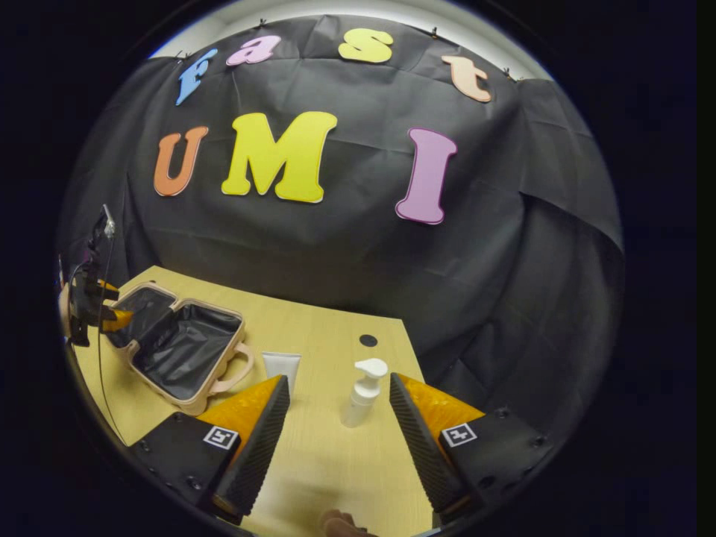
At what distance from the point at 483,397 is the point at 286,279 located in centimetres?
106.3

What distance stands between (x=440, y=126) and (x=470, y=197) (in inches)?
11.17

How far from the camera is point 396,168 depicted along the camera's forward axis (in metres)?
0.601

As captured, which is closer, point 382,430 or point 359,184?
point 382,430

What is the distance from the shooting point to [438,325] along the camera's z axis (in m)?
0.858

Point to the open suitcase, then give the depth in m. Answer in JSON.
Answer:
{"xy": [179, 346], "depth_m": 0.407}

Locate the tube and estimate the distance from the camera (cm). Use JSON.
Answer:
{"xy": [281, 366], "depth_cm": 31.2}

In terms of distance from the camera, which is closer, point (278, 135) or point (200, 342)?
point (200, 342)

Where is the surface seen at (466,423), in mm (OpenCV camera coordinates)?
(48, 73, 68)

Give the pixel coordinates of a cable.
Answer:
(101, 388)

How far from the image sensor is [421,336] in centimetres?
87.2

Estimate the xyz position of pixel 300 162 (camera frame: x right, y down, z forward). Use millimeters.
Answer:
(-159, -347, 590)

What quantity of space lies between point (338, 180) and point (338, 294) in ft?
1.352

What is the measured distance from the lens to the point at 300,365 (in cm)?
49.4

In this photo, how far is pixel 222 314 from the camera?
510 millimetres

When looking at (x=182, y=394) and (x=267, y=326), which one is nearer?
(x=182, y=394)

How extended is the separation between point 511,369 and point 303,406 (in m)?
0.862

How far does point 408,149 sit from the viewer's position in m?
0.584

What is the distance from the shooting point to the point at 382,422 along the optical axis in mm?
374

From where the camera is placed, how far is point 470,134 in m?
0.577
